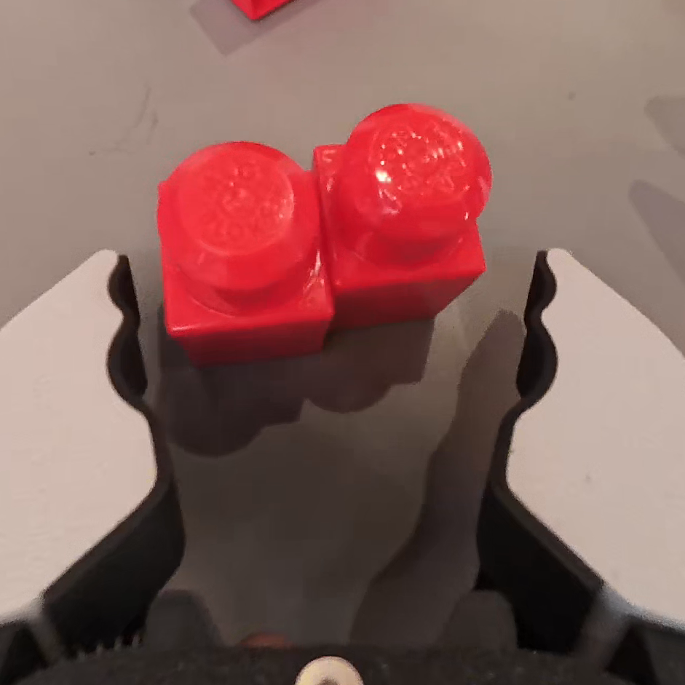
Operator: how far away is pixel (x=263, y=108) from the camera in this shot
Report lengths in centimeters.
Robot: around 16.0cm
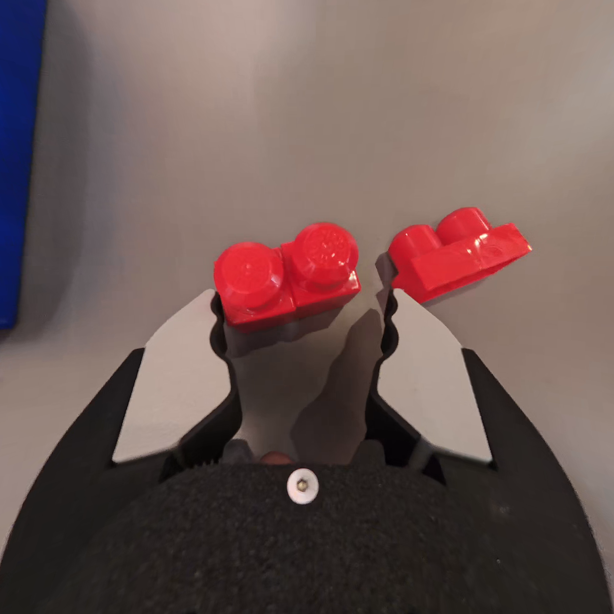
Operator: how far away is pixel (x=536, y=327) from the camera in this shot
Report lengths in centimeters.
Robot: around 16.1cm
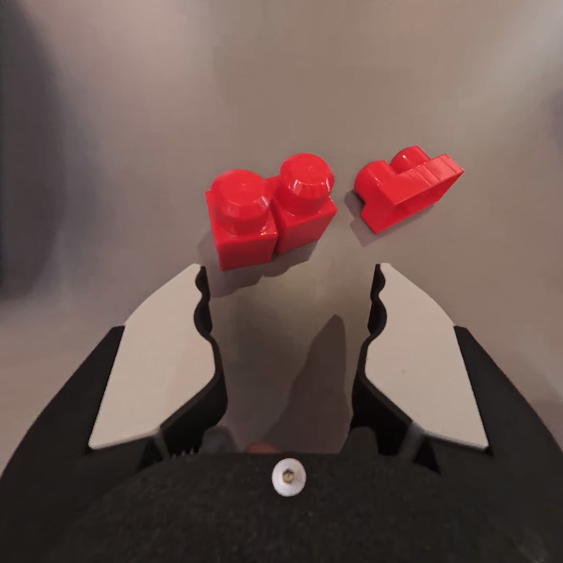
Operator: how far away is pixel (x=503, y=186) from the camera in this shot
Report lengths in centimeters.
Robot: around 22.6cm
